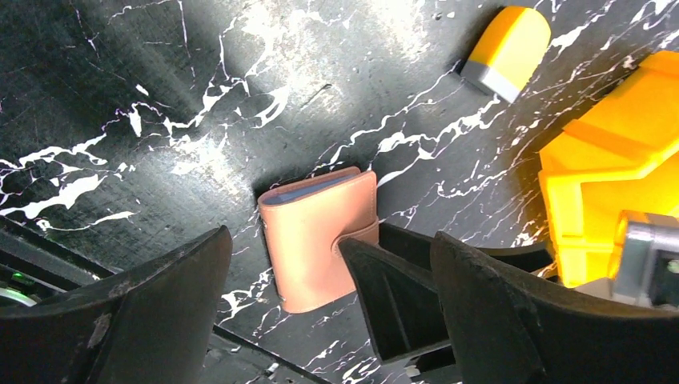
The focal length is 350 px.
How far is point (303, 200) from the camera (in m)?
0.21
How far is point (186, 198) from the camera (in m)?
0.20
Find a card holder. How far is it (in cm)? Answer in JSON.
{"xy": [317, 211], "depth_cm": 21.8}
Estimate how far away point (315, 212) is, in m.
0.22
